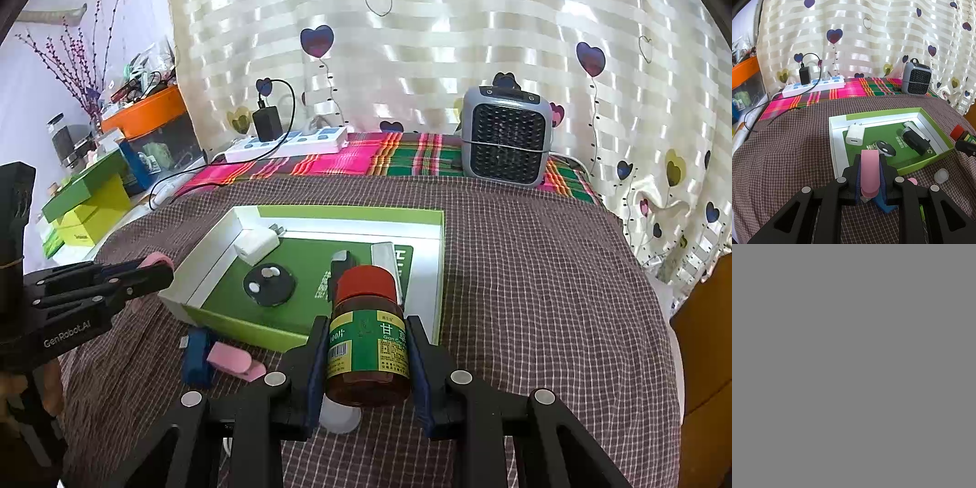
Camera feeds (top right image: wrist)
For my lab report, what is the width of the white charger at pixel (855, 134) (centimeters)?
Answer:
Close to 3.3 centimeters.
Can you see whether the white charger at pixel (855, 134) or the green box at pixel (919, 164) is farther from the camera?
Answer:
It's the white charger.
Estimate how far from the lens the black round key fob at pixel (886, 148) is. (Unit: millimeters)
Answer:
It's roughly 202 millimeters from the lens.
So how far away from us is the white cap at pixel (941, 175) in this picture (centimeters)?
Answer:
That's 17.0 centimeters.
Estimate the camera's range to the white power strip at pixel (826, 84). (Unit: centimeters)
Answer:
About 39.1 centimeters from the camera.
